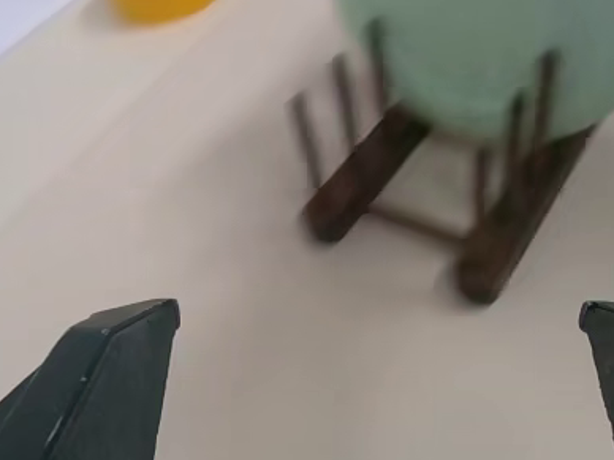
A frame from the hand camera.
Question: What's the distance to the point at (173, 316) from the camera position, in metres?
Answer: Estimated at 0.10 metres.

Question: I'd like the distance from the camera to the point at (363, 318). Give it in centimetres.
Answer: The point at (363, 318) sits about 31 centimetres away.

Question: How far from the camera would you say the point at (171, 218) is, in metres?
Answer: Roughly 0.38 metres.

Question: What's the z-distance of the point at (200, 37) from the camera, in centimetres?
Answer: The point at (200, 37) sits about 53 centimetres away.

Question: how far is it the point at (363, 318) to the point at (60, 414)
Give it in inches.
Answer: That's roughly 10 inches.

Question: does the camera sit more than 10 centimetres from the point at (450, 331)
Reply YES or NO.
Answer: YES

